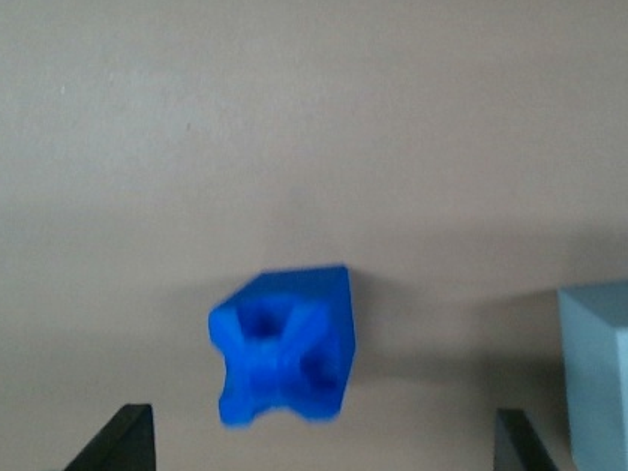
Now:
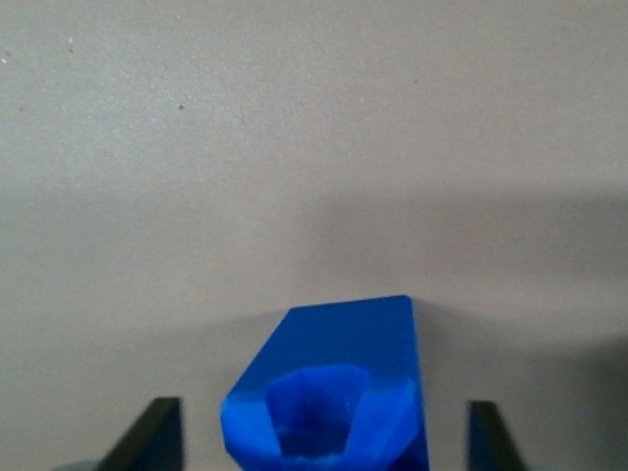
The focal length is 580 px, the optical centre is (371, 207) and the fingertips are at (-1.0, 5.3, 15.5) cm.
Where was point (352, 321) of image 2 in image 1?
[302, 278]
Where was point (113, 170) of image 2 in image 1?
[137, 170]
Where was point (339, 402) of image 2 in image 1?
[283, 316]
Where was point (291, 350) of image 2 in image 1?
[255, 287]
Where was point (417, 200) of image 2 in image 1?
[355, 197]
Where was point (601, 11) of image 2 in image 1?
[484, 68]
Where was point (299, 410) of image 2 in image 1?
[257, 320]
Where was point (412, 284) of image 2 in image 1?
[351, 258]
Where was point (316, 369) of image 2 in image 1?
[270, 297]
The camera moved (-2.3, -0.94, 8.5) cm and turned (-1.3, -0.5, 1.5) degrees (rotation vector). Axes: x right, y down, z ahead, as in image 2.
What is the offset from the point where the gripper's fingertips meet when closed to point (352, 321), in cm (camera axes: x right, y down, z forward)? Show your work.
Match in image 1: (302, 278)
Lens distortion: small
Corrected for the turn = (302, 278) rotated by (1.3, 0.5, -1.5) degrees = (309, 266)
Disparity in y = 266 − 321 = -55 px
Pixels from centre = 266 − 207 = 59 px
Depth = (focal length × move down − pixels from centre × move ahead) / disparity = (580 × (-0.94) − 59 × 8.5) / (-55) = (-545.2 − 501.5) / (-55) = -1046.7 / (-55) = 19.0 cm
Right of the camera = (x − centre x) × depth / focal length = (352 − 371) × 19.0 / 580 = -0.6 cm
Down from the camera = (y − centre y) × depth / focal length = (321 − 207) × 19.0 / 580 = 3.7 cm
From the fingertips = (right, down, depth) − fingertips = (-0.6, 3.7, 19.0) − (-1.0, 5.3, 15.5) = (0.4, -1.6, 3.5) cm
Between the fingers? no
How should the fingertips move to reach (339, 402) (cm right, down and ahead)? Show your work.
Match in image 1: (283, 316)
Lens distortion: small
Corrected for the turn = (283, 316) rotated by (1.3, 0.5, -1.5) degrees = (291, 304)
Disparity in y = 304 − 402 = -98 px
Pixels from centre = 304 − 207 = 97 px
Depth = (focal length × move down − pixels from centre × move ahead) / disparity = (580 × (-0.94) − 97 × 8.5) / (-98) = (-545.2 − 824.5) / (-98) = -1369.7 / (-98) = 14.0 cm
Right of the camera = (x − centre x) × depth / focal length = (339 − 371) × 14.0 / 580 = -0.8 cm
Down from the camera = (y − centre y) × depth / focal length = (402 − 207) × 14.0 / 580 = 4.7 cm
From the fingertips = (right, down, depth) − fingertips = (-0.8, 4.7, 14.0) − (-1.0, 5.3, 15.5) = (0.2, -0.6, -1.5) cm
Between the fingers? yes
